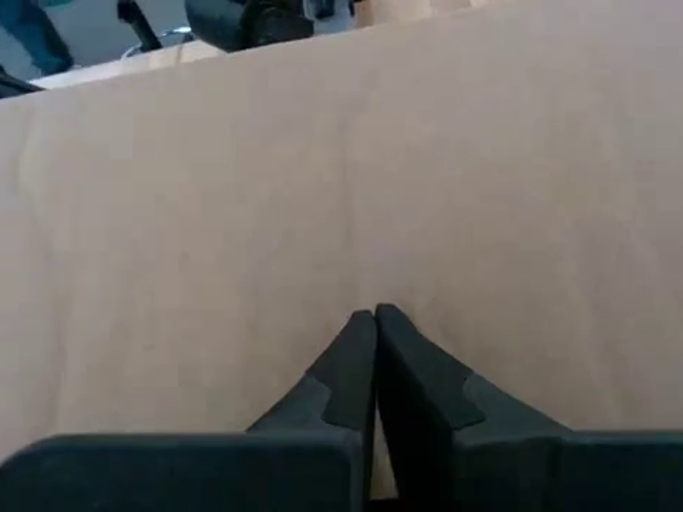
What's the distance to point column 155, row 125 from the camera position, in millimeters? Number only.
155
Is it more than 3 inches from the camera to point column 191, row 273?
Yes.
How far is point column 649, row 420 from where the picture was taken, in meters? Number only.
0.103
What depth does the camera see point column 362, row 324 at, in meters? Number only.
0.098
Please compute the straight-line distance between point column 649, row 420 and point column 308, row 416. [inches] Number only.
3.4
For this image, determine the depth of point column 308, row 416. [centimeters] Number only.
6.0
